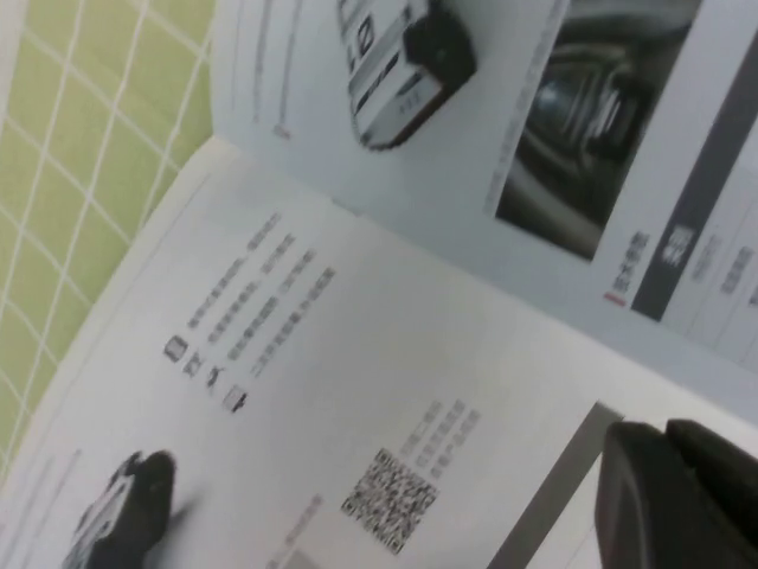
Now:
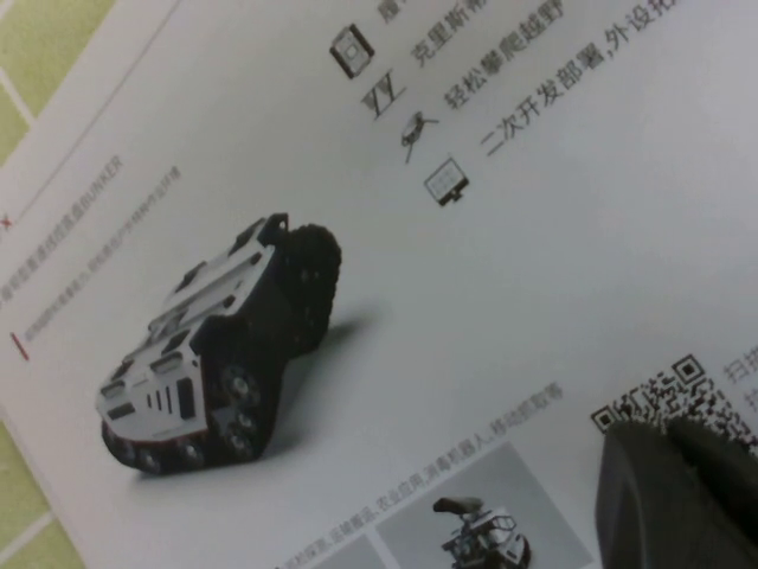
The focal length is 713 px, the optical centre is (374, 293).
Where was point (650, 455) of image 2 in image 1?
on the gripper
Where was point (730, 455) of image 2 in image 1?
on the gripper
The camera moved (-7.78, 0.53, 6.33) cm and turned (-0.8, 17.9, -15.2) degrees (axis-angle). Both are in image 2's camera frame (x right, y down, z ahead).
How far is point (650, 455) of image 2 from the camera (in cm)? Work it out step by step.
Same point in image 1: it moves with the camera, so can't triangulate
Depth ≈ 9.6 cm
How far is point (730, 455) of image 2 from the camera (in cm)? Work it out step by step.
Same point in image 1: it moves with the camera, so can't triangulate
Depth ≈ 9.6 cm
